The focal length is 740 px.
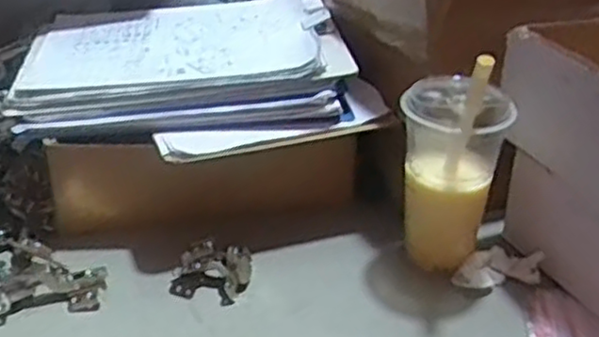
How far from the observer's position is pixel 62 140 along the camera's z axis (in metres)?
0.667

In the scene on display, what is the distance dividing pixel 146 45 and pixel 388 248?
1.078 feet

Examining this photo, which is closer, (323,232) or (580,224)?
(580,224)

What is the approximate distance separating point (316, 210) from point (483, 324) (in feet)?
0.686

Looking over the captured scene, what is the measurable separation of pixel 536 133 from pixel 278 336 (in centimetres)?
27.6

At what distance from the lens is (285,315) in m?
0.614

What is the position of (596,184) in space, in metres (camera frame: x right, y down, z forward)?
(0.233, 0.012, 0.578)

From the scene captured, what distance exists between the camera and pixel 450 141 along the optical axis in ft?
2.005

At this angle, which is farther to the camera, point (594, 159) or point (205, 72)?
point (205, 72)

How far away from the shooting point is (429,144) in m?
0.624

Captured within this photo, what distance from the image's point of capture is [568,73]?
0.579 m

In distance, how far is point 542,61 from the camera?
23.64 inches

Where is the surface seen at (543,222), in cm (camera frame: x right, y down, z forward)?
(22.0, 4.9, 66.5)

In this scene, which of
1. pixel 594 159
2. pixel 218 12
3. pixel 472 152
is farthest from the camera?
pixel 218 12

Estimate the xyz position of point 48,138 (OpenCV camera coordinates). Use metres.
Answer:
(-0.227, -0.027, 0.663)

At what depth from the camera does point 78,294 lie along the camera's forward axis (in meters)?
0.619

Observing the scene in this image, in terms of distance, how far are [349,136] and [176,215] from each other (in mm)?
187

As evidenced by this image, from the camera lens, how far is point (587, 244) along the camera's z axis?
2.037 feet

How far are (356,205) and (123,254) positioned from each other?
0.768 feet

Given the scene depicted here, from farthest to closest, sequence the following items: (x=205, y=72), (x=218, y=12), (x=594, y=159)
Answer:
(x=218, y=12) > (x=205, y=72) > (x=594, y=159)

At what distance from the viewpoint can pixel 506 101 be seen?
0.607m

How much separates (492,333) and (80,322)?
0.334 m

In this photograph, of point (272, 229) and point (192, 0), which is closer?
point (272, 229)
